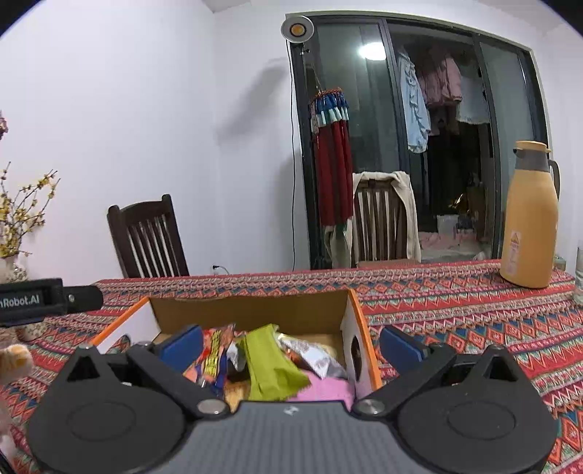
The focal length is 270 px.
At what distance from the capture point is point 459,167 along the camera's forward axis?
3.101 meters

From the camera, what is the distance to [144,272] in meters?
0.955

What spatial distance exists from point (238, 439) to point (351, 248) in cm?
155.4

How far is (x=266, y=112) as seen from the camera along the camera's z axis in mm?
1723

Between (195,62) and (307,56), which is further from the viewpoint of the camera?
(307,56)

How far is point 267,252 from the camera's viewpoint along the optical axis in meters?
2.020

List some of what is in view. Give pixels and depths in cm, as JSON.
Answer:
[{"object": "green packet", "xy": [271, 364], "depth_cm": 22.9}]

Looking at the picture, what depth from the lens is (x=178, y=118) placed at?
48.93 inches

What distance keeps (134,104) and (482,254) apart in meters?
2.984

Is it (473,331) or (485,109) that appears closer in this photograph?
(473,331)

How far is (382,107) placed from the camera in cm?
174.0

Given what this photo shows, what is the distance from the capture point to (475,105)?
2001 millimetres

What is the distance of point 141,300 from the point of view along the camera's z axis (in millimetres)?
386

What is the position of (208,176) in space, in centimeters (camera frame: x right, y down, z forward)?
(-55.0, -56.6, 165.2)

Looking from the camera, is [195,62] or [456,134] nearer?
[195,62]

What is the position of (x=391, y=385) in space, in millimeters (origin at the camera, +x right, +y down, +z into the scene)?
(27, 33, 64)

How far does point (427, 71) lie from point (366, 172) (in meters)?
1.891

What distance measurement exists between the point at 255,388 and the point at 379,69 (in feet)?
7.471
